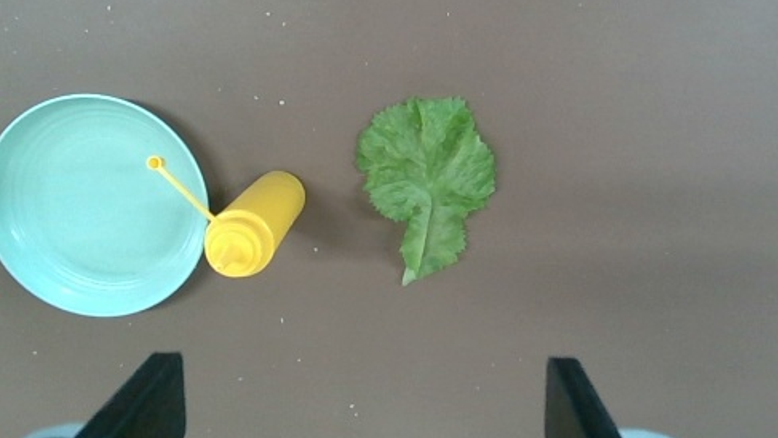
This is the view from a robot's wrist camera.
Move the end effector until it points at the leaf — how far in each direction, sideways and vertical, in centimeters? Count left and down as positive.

[-2.8, -0.1]

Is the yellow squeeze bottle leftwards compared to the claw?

yes

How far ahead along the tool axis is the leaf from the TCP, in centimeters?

37.9

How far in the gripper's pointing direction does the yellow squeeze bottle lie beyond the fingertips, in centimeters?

24.3

